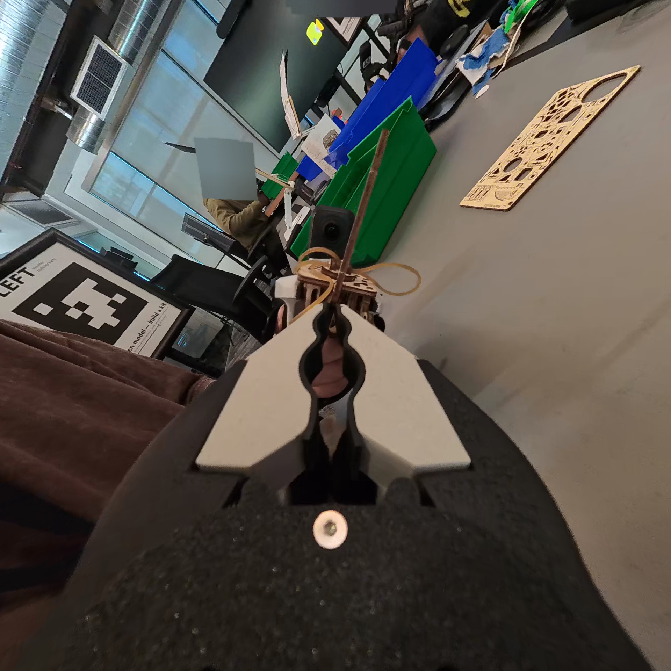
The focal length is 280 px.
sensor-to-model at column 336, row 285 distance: 149 millimetres
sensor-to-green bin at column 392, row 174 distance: 487 millimetres
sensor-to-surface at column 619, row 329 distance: 182 millimetres
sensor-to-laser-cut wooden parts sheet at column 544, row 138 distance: 323 millimetres
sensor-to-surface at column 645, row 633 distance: 120 millimetres
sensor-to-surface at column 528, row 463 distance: 64 millimetres
